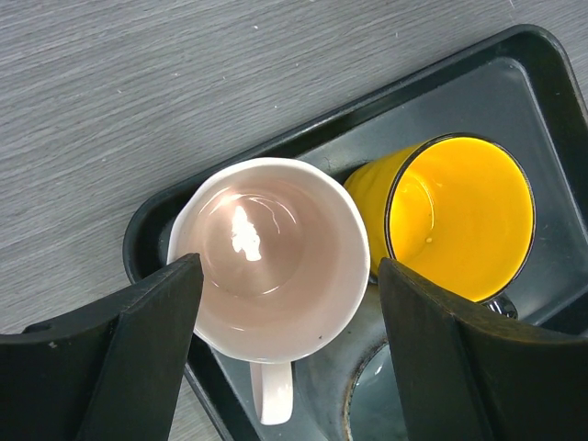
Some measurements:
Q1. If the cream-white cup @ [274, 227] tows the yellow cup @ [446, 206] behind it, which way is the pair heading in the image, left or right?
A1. left

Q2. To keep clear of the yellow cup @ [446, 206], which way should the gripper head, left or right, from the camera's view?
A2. left

